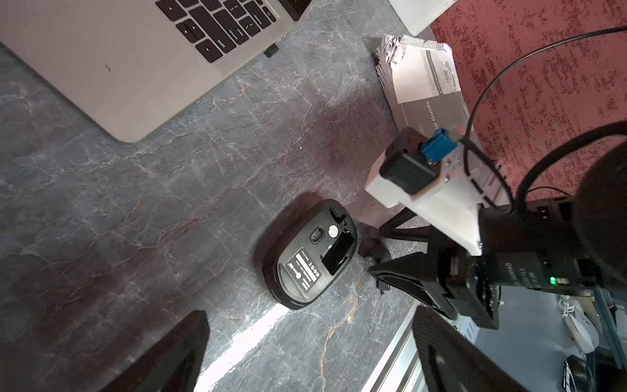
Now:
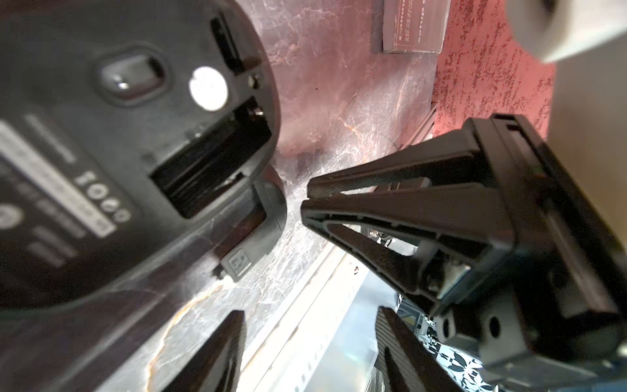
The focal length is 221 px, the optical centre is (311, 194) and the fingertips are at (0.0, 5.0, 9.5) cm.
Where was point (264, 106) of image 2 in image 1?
[349, 229]
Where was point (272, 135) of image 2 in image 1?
[354, 238]
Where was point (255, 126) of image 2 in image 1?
[348, 237]
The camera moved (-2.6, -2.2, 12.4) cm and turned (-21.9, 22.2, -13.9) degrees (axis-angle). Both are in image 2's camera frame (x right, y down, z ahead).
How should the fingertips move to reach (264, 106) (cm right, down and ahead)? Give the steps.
Same point in image 1: (349, 229)
Lens distortion: small, but non-square pixels can throw off triangulation
Estimated depth ≈ 7.6 cm
Right of the camera = (x − centre x) × depth / focal length = (264 − 311) × 7.6 / 221 = -1.6 cm
Down from the camera = (y − centre y) × depth / focal length = (106 − 194) × 7.6 / 221 = -3.0 cm
Offset = (right, down, depth) − fingertips = (-1.6, -3.0, 7.6) − (0.0, 5.0, 9.5) = (-1.6, -8.0, -1.9) cm
Would the fingertips close on that exact spot? no
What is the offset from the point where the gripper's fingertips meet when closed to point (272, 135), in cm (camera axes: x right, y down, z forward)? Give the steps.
Same point in image 1: (354, 238)
Lens distortion: small, but non-square pixels can throw off triangulation
Estimated depth ≈ 8.2 cm
Right of the camera = (x − centre x) × depth / focal length = (272 − 311) × 8.2 / 221 = -1.4 cm
Down from the camera = (y − centre y) × depth / focal length = (135 − 194) × 8.2 / 221 = -2.2 cm
Offset = (right, down, depth) − fingertips = (-1.4, -2.2, 8.2) − (0.0, 5.0, 9.5) = (-1.4, -7.2, -1.3) cm
Would the fingertips close on that exact spot? no
